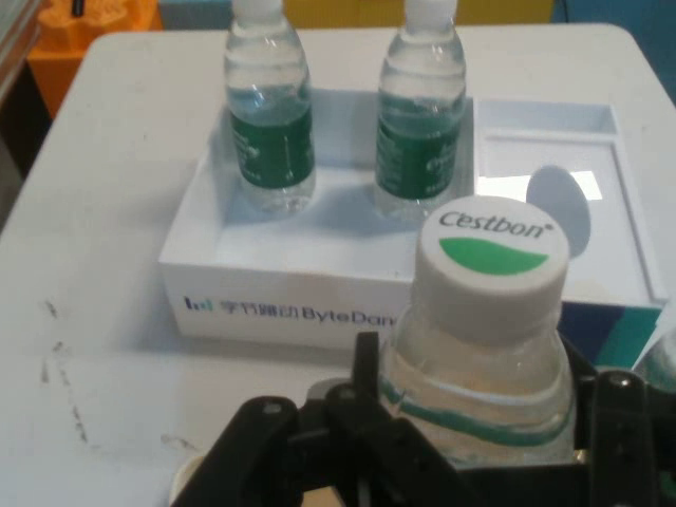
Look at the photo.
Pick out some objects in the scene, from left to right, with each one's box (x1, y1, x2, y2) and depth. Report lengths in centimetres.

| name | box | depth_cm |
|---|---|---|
| orange plastic block | [27, 0, 162, 117] | 85.8 |
| white box | [159, 90, 664, 349] | 47.8 |

